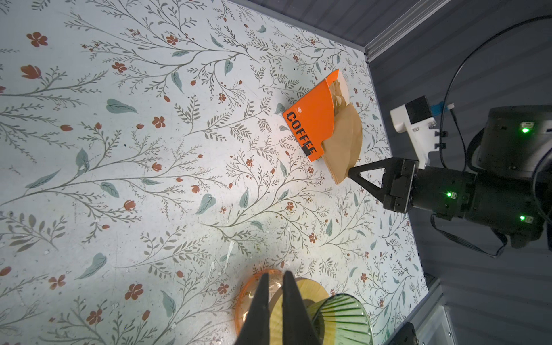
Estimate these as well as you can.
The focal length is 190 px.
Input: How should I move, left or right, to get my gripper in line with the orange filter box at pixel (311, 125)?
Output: right
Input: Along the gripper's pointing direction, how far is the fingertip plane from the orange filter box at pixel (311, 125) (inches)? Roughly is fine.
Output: 12
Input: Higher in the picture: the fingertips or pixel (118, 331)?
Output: the fingertips
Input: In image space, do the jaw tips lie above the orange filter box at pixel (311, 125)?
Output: no
